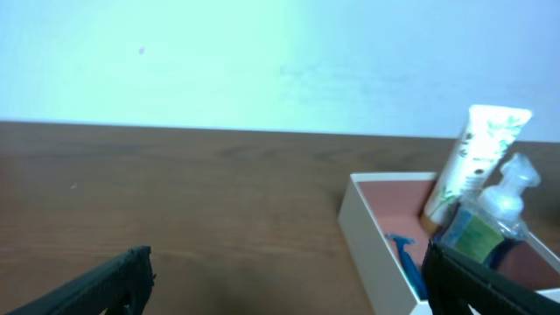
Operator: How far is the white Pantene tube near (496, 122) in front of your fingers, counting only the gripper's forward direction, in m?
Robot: The forward offset of the white Pantene tube near (496, 122) from the gripper's fingertips along the gripper's axis is 0.256 meters.
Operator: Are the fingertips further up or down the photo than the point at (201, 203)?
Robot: The fingertips are further down in the photo.
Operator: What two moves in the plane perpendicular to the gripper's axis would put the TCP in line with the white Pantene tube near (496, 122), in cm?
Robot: In the tool frame, pointing the fingers straight at the white Pantene tube near (496, 122) calls for a shift of 26.1 centimeters right and 4.0 centimeters down.
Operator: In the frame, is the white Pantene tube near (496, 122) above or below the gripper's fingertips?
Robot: In the frame, the white Pantene tube near (496, 122) is above the gripper's fingertips.
